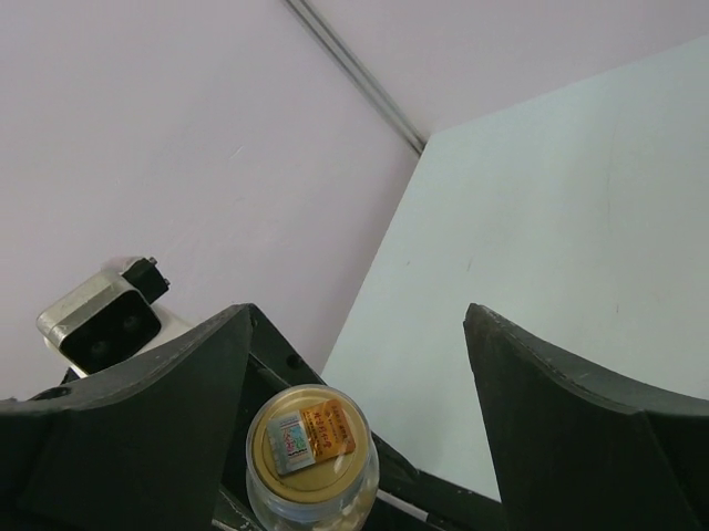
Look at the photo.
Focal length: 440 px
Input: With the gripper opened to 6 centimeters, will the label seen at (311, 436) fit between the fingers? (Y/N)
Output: Y
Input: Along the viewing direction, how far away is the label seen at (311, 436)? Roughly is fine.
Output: 14 centimeters or so.
